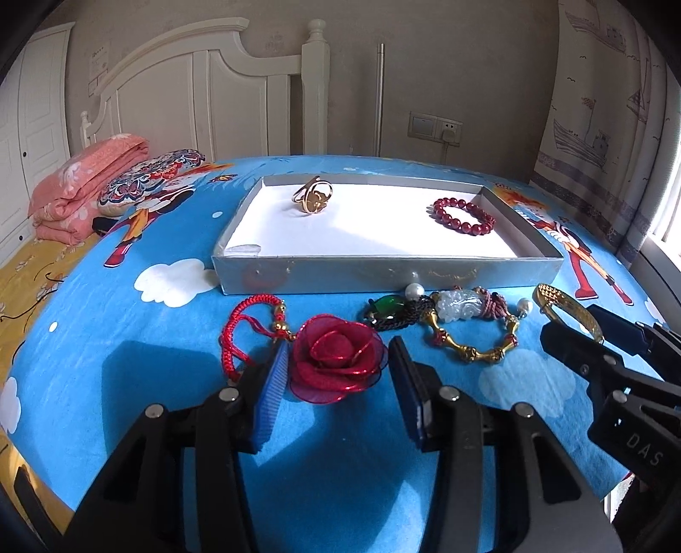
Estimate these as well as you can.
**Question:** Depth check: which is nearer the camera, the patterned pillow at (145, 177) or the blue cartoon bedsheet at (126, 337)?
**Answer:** blue cartoon bedsheet

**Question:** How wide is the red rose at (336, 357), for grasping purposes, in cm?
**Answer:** 3.9

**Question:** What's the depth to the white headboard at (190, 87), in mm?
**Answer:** 666

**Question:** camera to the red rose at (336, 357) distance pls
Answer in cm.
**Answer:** 10.3

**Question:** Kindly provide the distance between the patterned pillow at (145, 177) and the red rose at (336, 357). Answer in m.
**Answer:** 0.708

